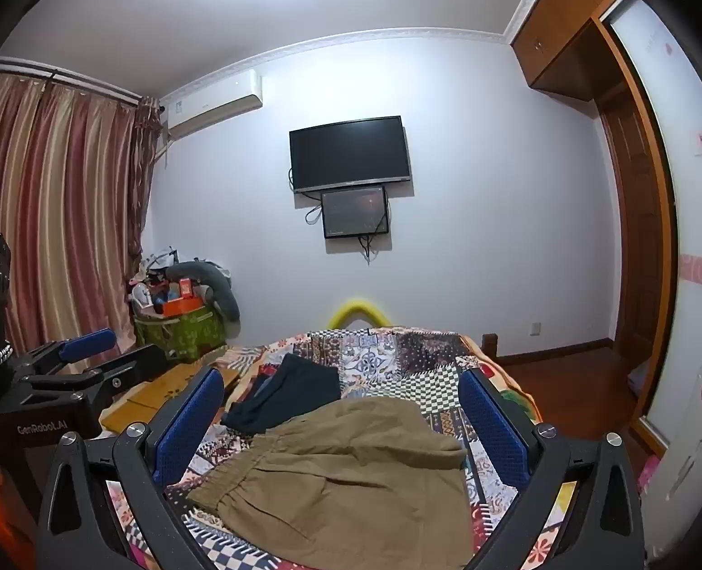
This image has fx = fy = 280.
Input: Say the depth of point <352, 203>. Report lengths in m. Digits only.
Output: 1.64
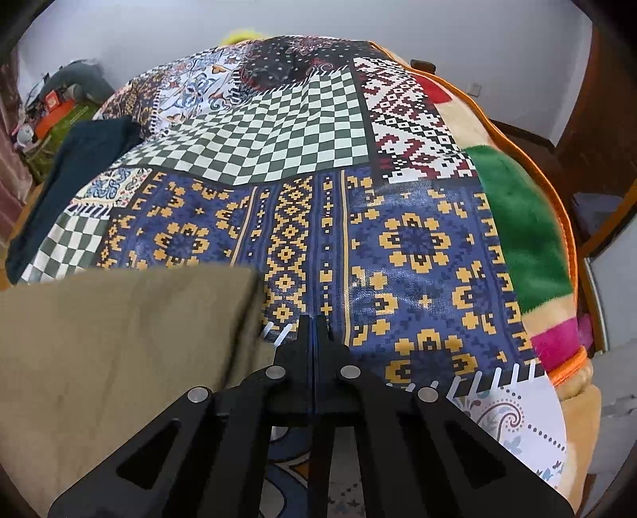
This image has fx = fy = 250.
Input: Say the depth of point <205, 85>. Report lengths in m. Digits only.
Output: 0.33
